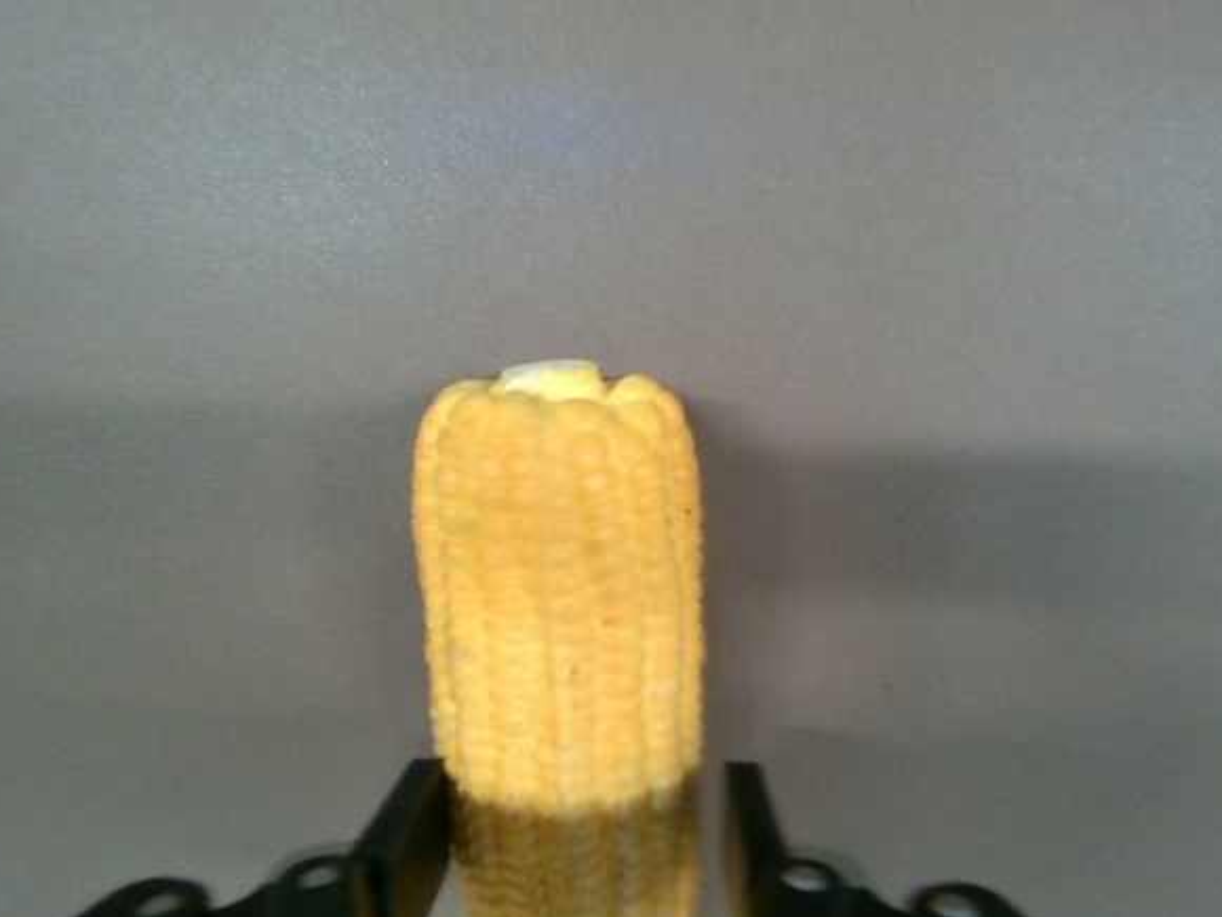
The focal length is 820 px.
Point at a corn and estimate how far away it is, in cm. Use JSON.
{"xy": [567, 610], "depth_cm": 13.2}
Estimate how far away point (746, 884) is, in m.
0.126
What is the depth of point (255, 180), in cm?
15.9
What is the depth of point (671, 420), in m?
0.137
